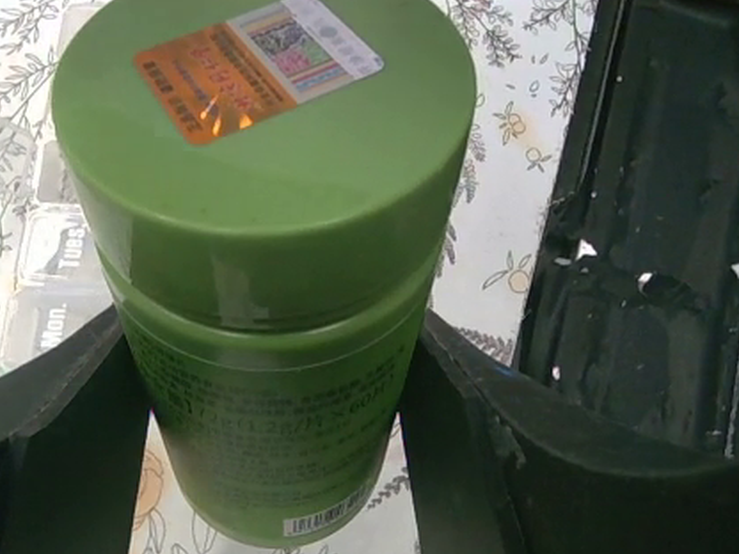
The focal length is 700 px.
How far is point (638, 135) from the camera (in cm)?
27.7
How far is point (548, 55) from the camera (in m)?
0.286
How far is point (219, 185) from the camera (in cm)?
6.9
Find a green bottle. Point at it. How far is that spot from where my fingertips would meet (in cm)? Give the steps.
Where the fingertips would meet: pixel (276, 312), depth ≈ 14.9 cm
Green bottle: pixel (262, 151), depth ≈ 7.1 cm
Forward = object depth − fingertip depth = 7.1 − 14.9 = -7.8 cm
Right of the fingertips ≈ -0.1 cm
Down from the fingertips ≈ -2.6 cm
Total distance = √(forward² + right² + down²) = √((-7.8)² + (-0.1)² + (-2.6)²) = 8.2 cm
